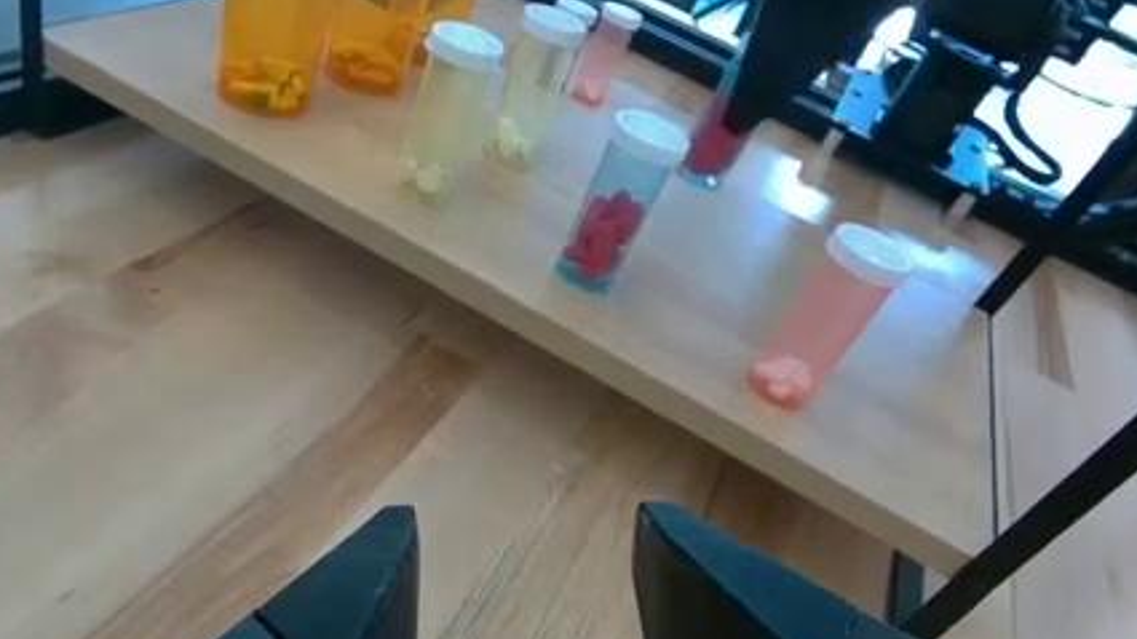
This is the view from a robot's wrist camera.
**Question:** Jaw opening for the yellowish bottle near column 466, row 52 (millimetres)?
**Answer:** Around 25 mm.

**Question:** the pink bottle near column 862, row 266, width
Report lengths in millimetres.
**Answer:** Around 23 mm.

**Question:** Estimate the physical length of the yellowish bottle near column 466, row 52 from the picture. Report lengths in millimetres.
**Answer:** Around 64 mm.

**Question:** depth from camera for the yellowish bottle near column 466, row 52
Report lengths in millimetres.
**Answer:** Around 292 mm.

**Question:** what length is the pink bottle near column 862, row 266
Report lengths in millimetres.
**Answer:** Around 65 mm.

